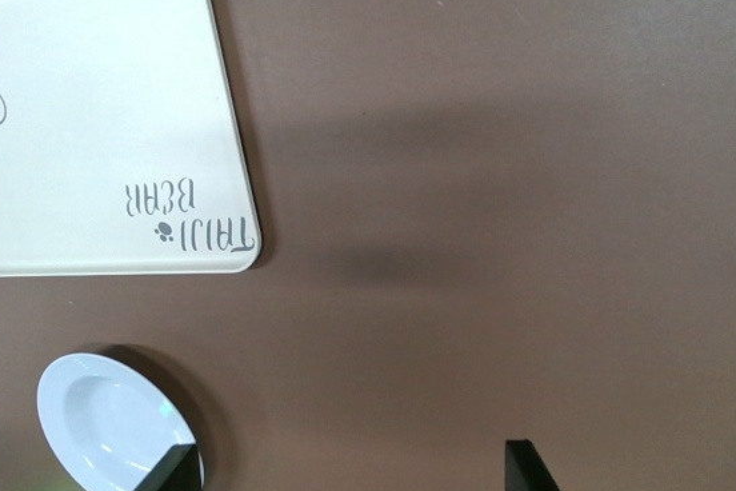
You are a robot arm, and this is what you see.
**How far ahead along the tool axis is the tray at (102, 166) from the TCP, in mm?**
327 mm.

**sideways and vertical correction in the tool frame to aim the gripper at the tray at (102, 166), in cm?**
Left 25.1 cm, up 11.1 cm.

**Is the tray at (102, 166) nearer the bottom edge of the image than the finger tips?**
No.

